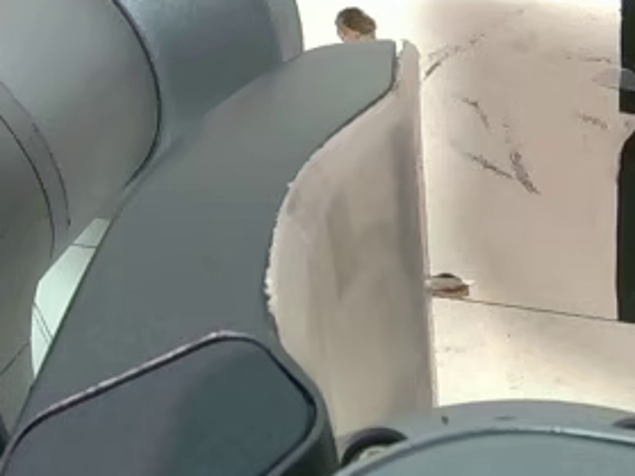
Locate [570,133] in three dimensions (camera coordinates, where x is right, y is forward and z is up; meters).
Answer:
(0.052, 0.176, 0.021)

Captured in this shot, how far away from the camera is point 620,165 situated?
0.18 metres

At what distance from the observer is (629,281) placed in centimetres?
19.6

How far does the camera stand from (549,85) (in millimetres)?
171

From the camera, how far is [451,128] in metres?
0.19

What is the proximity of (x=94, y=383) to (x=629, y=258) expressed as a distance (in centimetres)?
14.5

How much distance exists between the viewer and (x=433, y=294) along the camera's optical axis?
0.726 feet

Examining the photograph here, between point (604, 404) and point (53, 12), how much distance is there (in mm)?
160

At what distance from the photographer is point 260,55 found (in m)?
0.18

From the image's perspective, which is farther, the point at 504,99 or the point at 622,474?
the point at 504,99

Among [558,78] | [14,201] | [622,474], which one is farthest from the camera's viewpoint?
[558,78]

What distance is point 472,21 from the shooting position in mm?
168

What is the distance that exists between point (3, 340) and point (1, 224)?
0.071 feet

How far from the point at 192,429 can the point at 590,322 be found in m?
0.16

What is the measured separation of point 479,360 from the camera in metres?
0.23

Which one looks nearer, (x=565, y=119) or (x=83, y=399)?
(x=83, y=399)

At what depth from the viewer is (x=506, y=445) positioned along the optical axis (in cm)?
6.1

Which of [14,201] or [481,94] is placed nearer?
[14,201]

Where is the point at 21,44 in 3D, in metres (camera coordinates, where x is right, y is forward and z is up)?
(-0.050, 0.153, 0.033)

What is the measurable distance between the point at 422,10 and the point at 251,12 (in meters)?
0.03

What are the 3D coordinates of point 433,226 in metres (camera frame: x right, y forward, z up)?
(0.027, 0.207, 0.003)

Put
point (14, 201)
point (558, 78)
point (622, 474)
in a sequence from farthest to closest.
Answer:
point (558, 78) > point (14, 201) > point (622, 474)
